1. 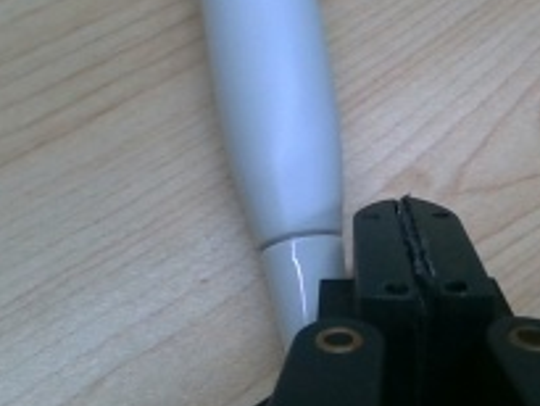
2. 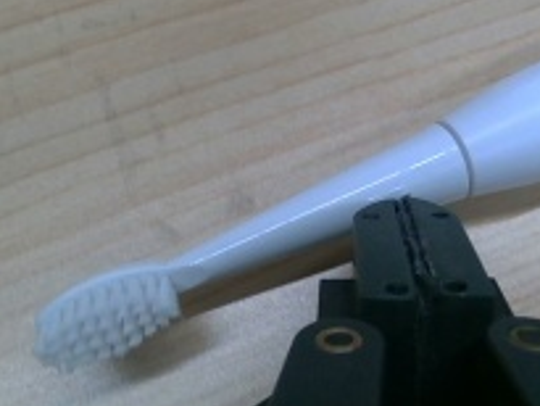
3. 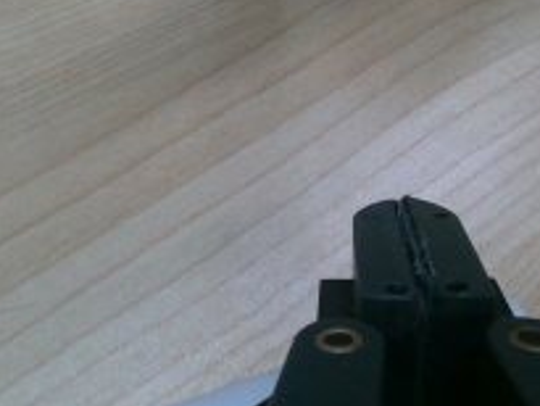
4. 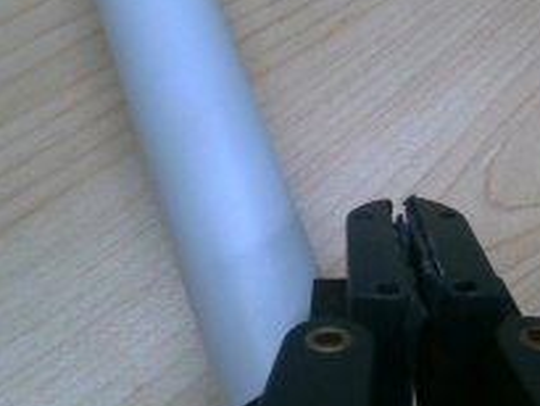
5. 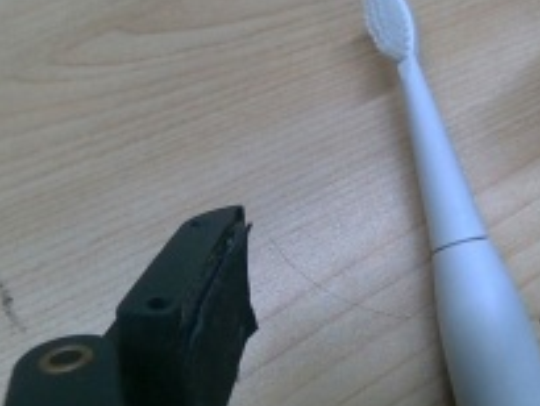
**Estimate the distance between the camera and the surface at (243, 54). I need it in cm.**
Around 18.6 centimeters.

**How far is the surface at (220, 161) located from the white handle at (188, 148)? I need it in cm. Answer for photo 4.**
Around 0.7 centimeters.

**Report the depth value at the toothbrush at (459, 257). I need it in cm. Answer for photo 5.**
Around 14.1 centimeters.

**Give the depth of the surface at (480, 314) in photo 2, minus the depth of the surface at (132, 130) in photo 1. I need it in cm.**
-5.7 centimeters.

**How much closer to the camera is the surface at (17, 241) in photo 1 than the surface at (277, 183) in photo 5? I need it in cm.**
5.2 centimeters.

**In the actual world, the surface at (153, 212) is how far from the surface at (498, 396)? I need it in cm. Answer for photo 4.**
Around 8.3 centimeters.

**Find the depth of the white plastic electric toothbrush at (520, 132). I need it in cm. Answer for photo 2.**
Around 11.2 centimeters.

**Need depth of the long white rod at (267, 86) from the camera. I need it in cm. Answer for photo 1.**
Around 11.2 centimeters.

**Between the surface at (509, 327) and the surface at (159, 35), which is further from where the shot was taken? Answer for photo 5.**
The surface at (159, 35).

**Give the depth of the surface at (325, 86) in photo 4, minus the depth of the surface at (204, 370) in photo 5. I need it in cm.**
6.0 centimeters.

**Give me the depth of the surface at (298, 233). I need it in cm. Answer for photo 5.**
Around 16.8 centimeters.

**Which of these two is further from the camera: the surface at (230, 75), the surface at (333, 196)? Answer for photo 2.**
The surface at (230, 75).

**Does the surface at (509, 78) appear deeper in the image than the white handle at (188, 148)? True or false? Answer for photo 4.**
True.

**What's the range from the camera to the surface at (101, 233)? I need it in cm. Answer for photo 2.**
Around 12.2 centimeters.

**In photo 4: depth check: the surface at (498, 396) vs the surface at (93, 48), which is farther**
The surface at (93, 48).

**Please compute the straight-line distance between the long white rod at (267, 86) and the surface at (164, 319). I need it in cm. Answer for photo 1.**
Around 5.1 centimeters.

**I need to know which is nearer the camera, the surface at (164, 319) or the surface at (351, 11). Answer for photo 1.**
The surface at (164, 319).

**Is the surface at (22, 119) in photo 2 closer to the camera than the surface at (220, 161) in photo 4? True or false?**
False.

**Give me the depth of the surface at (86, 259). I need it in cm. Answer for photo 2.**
Around 12.1 centimeters.

